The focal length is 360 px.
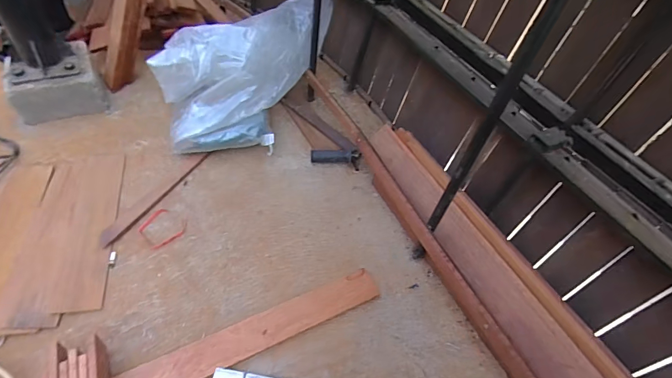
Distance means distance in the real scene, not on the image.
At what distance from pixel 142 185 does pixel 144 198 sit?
0.137 feet

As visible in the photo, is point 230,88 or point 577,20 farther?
point 230,88

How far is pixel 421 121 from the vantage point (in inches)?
40.96

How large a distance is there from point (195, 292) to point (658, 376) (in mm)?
832

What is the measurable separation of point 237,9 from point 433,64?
34.89 inches

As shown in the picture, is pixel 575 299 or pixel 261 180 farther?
pixel 261 180

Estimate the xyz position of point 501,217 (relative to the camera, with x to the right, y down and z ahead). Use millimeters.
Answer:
(376, 65, 830)

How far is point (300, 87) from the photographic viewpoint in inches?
44.61

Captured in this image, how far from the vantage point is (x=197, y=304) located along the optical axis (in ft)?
2.284

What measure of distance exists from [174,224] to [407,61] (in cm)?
75.5

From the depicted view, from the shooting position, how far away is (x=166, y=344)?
2.121 ft

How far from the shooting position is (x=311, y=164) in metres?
0.979

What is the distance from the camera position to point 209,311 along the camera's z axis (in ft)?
2.263

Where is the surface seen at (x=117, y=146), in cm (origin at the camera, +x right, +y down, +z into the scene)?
(-57.1, -11.2, 94.6)

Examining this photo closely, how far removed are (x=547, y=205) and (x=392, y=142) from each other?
0.374m

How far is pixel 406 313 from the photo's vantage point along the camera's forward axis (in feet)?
2.403

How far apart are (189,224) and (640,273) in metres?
0.858

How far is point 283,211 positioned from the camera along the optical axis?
863mm

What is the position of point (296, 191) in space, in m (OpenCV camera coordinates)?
(-0.100, 0.007, 0.909)

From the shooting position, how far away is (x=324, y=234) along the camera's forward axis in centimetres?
83.3

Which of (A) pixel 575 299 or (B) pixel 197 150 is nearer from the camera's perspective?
(A) pixel 575 299

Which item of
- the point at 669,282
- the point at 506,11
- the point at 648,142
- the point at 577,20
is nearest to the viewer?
the point at 669,282

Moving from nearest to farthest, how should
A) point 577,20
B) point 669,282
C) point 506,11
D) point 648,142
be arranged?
1. point 669,282
2. point 648,142
3. point 577,20
4. point 506,11
